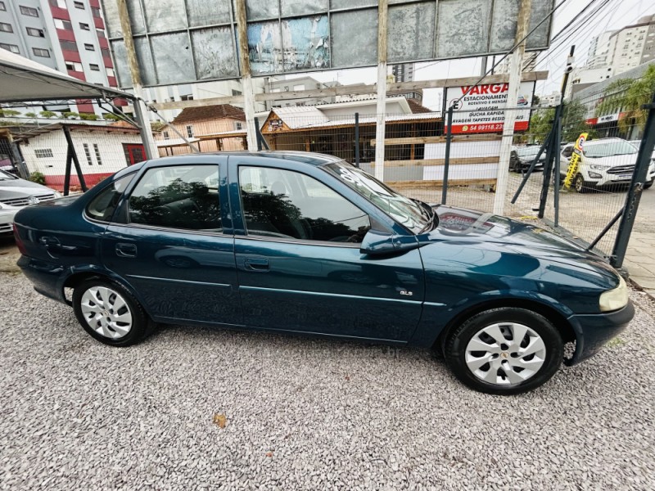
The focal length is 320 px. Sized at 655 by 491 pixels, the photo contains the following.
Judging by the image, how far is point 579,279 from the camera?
1916 millimetres

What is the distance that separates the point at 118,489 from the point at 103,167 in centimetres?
1816

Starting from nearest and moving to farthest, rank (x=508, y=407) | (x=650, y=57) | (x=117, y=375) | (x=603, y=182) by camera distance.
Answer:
1. (x=508, y=407)
2. (x=117, y=375)
3. (x=603, y=182)
4. (x=650, y=57)

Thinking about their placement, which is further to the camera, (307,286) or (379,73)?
(379,73)

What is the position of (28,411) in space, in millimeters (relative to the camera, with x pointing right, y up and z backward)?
(-1991, -1103, -2119)

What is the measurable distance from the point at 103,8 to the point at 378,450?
10.00 m

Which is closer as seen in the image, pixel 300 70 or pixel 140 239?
pixel 140 239

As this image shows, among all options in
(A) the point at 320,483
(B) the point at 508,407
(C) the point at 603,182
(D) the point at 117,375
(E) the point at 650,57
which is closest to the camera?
(A) the point at 320,483

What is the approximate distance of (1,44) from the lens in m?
34.2

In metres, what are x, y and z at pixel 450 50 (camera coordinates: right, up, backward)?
(2.46, 3.89, -6.35)

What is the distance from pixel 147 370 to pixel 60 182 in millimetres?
16557

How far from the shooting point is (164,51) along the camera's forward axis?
7156 mm

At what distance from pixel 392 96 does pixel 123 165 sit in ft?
46.3

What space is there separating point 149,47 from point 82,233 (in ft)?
22.0

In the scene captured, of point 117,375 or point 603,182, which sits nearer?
point 117,375

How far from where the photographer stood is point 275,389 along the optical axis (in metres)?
2.24

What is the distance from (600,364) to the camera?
2410mm

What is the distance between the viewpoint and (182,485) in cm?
163

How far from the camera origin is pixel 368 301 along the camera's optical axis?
210 cm

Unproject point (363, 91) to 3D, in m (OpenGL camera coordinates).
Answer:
(0.78, 3.32, -6.84)

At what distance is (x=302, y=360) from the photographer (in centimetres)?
252

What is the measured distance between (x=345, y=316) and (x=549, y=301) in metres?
1.25

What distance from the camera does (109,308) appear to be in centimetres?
264
